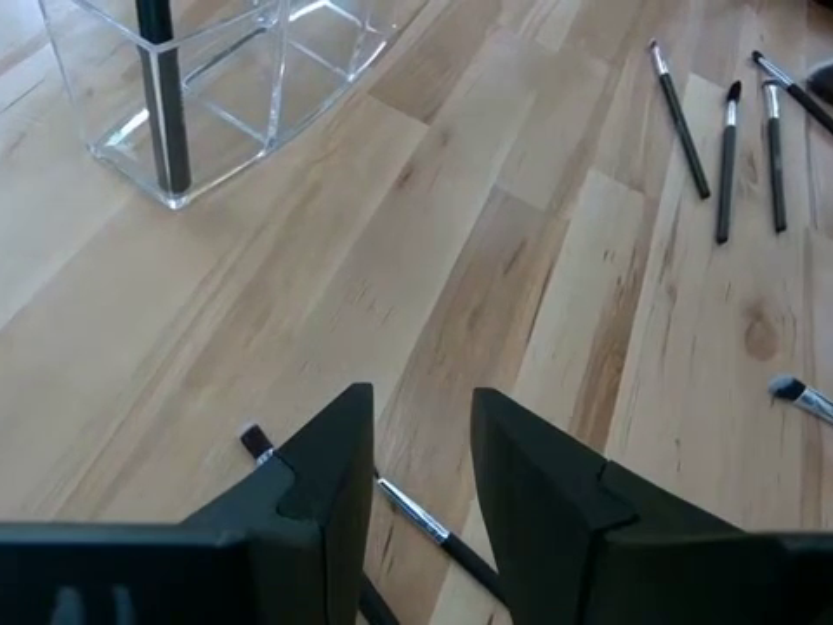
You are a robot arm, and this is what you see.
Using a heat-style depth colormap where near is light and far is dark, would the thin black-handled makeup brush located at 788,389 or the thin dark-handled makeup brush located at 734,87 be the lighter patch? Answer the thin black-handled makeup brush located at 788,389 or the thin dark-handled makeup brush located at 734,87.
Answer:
The thin black-handled makeup brush.
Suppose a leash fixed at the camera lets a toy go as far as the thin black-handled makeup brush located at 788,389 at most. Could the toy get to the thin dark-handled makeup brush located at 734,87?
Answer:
No.
